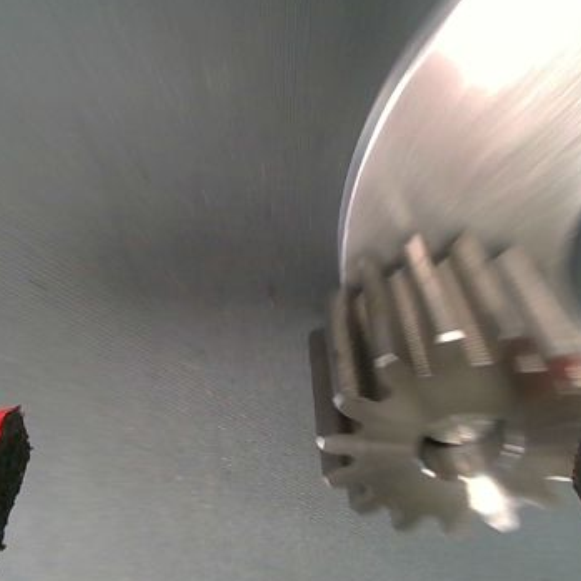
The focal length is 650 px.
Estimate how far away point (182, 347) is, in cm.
14.7
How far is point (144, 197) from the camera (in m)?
0.126
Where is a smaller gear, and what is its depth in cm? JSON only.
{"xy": [458, 390], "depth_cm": 10.0}
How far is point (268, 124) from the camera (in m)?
0.117
